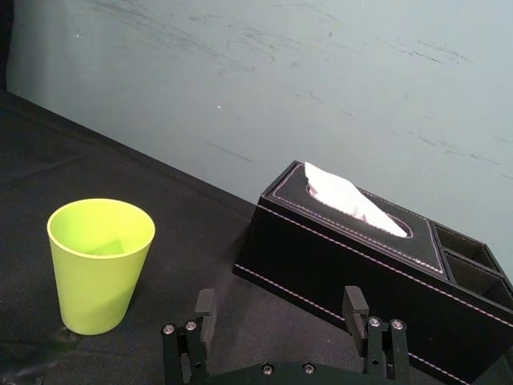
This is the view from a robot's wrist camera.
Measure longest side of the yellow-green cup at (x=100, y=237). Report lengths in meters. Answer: My estimate is 0.093 meters.
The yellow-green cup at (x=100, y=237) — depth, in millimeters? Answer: Roughly 235 millimeters.
